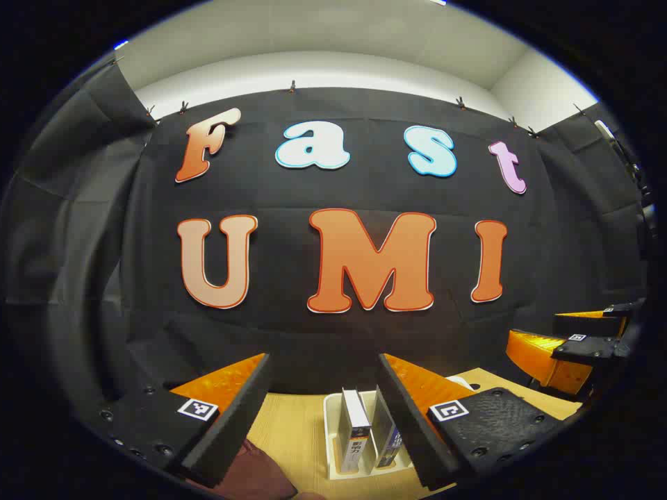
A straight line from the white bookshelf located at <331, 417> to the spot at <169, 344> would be 644 mm long.
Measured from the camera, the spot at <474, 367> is 616 mm away.
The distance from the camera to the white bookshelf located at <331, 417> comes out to 391 mm.
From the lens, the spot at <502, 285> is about 635 mm away.
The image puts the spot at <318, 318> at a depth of 637 mm.
